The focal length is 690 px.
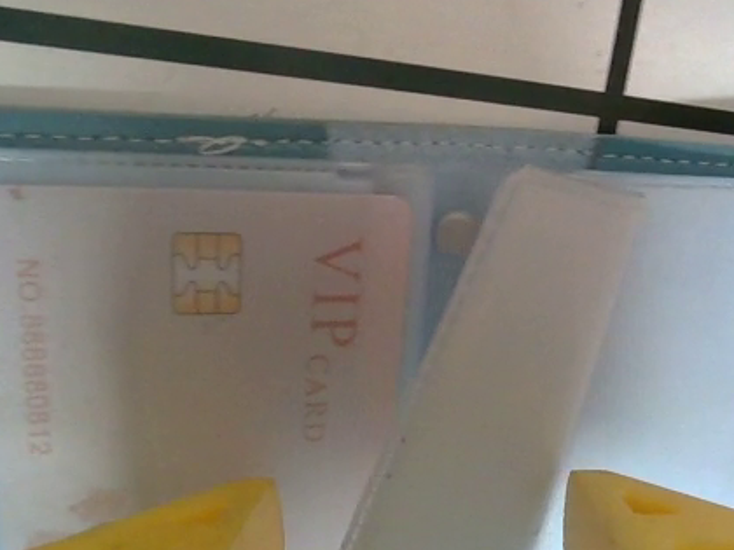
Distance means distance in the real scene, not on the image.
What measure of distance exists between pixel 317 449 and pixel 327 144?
0.047 metres

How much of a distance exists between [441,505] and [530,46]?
0.224 ft

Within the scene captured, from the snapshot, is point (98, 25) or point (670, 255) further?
point (670, 255)

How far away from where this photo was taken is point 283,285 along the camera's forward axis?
0.100m

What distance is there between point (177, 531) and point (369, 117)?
60 millimetres

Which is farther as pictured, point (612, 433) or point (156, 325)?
point (612, 433)

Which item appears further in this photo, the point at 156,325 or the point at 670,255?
the point at 670,255

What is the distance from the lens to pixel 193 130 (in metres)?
0.093

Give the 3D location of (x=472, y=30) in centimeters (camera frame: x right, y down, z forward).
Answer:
(1.6, -3.6, 10.0)

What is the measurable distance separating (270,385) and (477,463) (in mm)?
32

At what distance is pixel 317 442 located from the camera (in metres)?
0.109

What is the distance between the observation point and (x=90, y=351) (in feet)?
0.314

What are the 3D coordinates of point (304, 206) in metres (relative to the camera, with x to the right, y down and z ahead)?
(-0.009, -0.010, 0.098)

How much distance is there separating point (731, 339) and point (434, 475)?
0.071m

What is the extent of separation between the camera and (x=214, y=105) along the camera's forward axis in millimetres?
94

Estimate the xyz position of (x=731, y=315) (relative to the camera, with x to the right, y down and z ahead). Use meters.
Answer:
(0.069, 0.008, 0.126)

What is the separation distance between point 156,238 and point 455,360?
0.043 meters

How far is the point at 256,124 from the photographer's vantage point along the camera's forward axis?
3.76 inches

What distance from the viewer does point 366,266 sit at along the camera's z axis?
0.336 ft

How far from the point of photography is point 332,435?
109 mm

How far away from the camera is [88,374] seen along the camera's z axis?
97 millimetres
